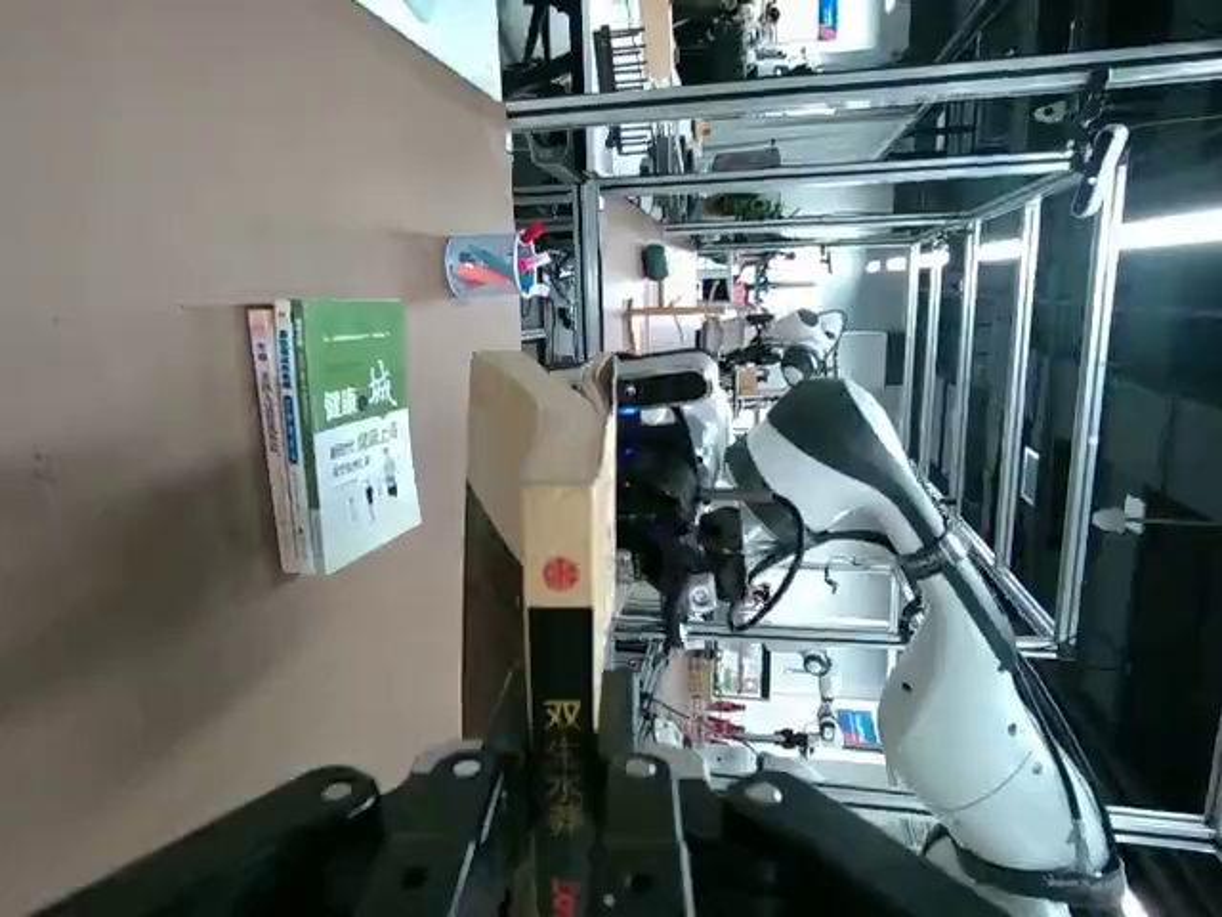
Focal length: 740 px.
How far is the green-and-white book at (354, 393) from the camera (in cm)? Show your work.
Physical size ≈ 23.8 cm
Edges: (348, 300), (365, 553)
Size in pixels = sqrt((365 - 348)^2 + (553 - 300)^2) = 254 px
Distance from the camera = focal length * physical size / size in pixels = 740 * 23.8 / 254 = 69.3 cm
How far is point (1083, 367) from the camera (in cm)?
177.0
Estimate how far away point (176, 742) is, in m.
0.536
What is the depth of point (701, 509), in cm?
47.6
